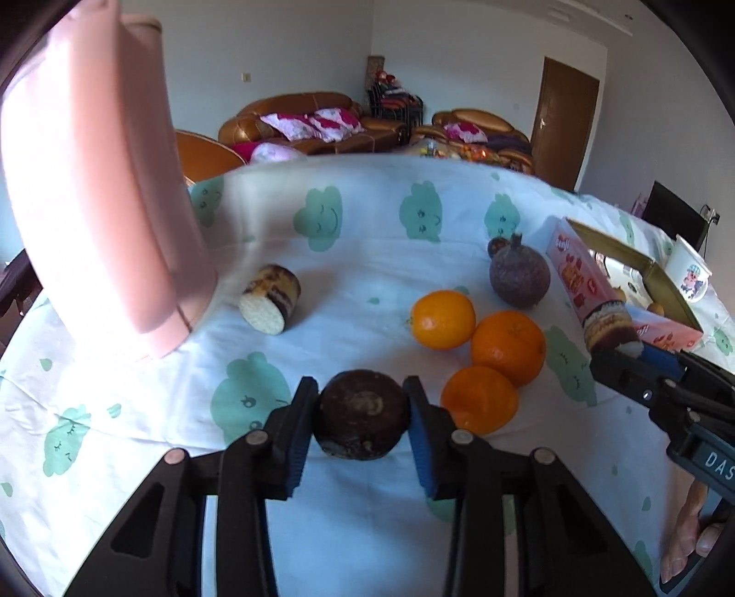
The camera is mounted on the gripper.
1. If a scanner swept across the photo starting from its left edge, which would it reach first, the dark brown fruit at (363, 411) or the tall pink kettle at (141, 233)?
The tall pink kettle
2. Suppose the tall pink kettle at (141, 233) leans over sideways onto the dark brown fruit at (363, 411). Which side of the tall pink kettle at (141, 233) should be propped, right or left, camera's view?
Right
